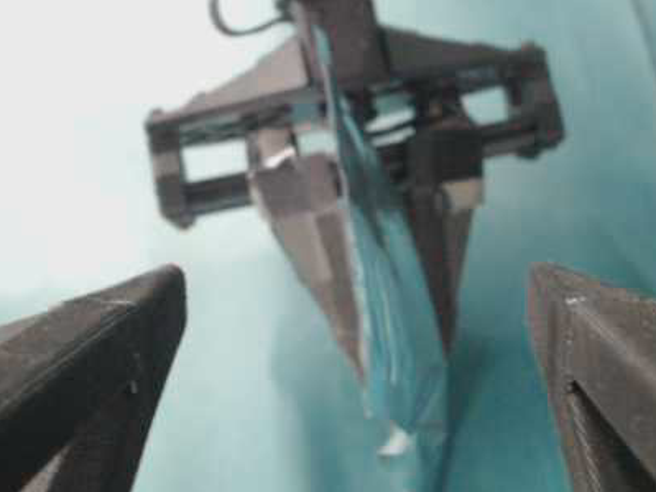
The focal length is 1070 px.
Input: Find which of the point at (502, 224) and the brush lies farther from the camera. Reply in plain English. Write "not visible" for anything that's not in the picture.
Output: not visible
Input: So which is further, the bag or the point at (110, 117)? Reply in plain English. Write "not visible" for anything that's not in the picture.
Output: Between the point at (110, 117) and the bag, the one that lies farther from the camera is the point at (110, 117).
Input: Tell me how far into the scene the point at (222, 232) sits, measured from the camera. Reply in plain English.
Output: The point at (222, 232) appears at a camera distance of 477 millimetres.
